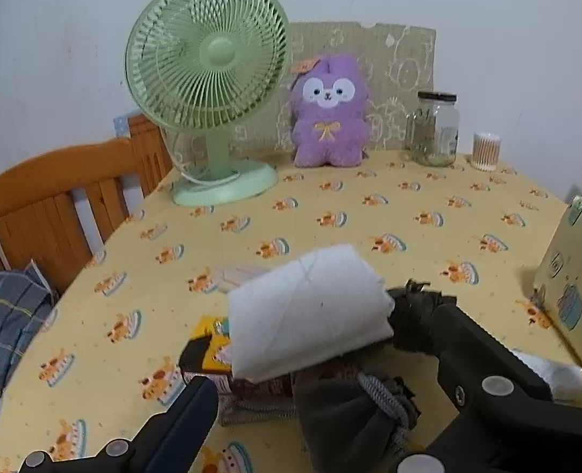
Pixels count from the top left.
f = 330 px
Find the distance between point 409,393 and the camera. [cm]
Estimated at 14.5 cm.
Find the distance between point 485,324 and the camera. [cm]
Estimated at 21.2 cm.
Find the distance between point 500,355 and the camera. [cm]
Estimated at 5.9 cm.
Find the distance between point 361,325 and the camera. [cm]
Estimated at 16.3 cm.
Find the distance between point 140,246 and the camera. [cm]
Estimated at 38.6 cm.
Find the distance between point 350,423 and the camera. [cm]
Estimated at 13.0 cm.
